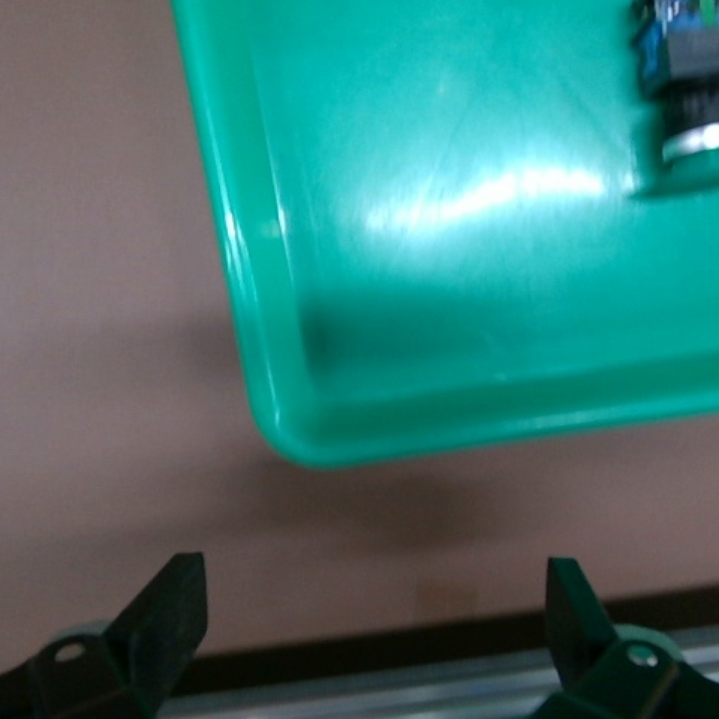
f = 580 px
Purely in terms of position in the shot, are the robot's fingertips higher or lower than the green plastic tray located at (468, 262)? lower
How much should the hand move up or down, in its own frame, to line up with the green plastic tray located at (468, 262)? 9.2 centimetres up
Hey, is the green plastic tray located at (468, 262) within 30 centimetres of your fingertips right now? yes
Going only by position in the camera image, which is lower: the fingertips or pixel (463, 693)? pixel (463, 693)
